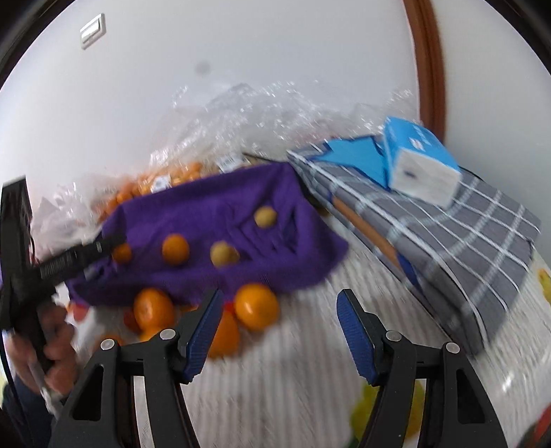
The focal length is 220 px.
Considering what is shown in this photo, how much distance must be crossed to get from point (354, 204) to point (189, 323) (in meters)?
0.173

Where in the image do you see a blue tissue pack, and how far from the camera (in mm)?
(420, 162), 192 mm

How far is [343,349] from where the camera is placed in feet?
0.430

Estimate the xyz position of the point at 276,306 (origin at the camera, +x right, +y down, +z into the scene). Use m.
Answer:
(0.001, 0.061, 0.155)

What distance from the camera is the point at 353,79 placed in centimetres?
39.6

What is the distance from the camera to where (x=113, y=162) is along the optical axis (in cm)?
45.9

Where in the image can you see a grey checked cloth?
(470, 236)

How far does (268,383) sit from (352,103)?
52.7 centimetres

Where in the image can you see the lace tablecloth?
[293,367]

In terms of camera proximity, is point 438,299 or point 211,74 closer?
point 438,299

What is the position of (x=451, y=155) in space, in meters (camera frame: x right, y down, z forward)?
(0.447, -0.185, 0.399)

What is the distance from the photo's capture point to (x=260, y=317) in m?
0.146

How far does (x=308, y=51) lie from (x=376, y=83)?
17.6cm

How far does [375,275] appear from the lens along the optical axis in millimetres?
176

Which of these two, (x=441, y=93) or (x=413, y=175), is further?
(x=441, y=93)

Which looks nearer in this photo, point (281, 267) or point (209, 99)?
point (281, 267)

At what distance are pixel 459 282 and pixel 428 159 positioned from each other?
0.143 meters

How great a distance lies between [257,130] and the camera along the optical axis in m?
0.410

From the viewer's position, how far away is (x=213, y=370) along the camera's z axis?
5.25 inches

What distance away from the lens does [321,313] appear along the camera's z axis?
0.159 metres
